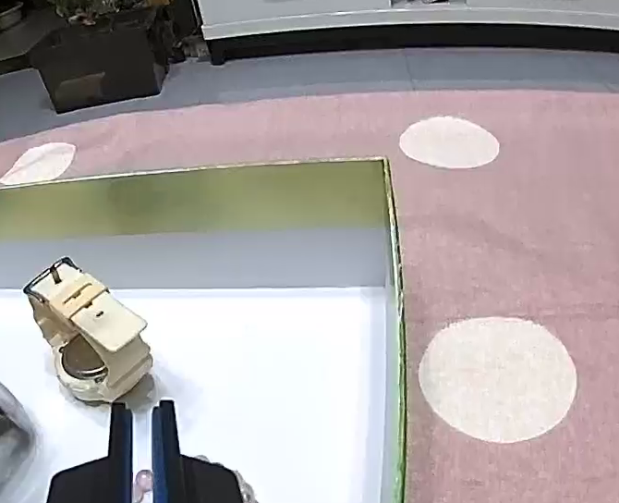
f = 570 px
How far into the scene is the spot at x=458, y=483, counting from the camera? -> About 20.1 cm from the camera.
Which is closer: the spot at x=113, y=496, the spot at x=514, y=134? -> The spot at x=113, y=496 is in front.
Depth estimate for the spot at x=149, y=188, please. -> Somewhere near 25.6 cm.
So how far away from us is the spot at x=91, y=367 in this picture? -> It's roughly 23.3 cm from the lens.
